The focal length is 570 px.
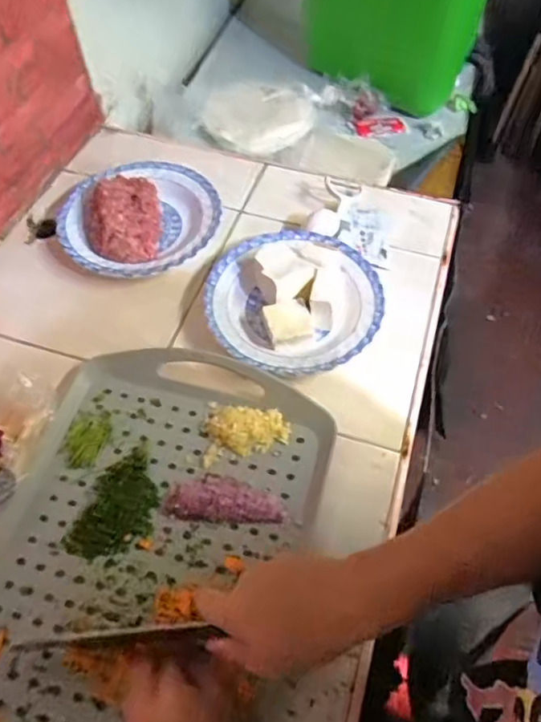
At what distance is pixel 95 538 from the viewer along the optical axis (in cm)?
59.2

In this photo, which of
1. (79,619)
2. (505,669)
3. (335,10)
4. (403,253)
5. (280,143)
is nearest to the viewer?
(505,669)

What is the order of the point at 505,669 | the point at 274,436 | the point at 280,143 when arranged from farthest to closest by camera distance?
1. the point at 280,143
2. the point at 274,436
3. the point at 505,669

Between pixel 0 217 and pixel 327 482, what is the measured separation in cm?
56.6

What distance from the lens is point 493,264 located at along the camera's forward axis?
183.6 cm

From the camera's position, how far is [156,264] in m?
0.738

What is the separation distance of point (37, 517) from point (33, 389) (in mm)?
128

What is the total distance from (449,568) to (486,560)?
2.7 centimetres

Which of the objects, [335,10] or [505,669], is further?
[335,10]

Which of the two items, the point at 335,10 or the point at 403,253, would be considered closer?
the point at 403,253

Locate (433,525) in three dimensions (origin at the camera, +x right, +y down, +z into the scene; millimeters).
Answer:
(122, 121, 440)

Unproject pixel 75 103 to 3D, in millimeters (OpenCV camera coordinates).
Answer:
(-293, -388, 834)

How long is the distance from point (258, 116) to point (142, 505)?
80.4cm

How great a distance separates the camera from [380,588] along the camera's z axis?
1.434 feet

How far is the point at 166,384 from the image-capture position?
0.667 metres

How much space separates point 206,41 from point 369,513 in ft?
3.598

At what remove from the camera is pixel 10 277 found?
0.765 meters

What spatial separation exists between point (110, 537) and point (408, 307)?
430 mm

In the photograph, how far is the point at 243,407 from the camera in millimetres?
641

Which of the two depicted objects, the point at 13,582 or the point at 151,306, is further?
the point at 151,306

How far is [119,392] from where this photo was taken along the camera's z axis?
2.202ft

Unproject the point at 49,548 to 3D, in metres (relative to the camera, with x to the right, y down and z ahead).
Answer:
(-0.214, 0.179, 0.589)

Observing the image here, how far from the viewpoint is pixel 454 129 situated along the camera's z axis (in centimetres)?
109.7
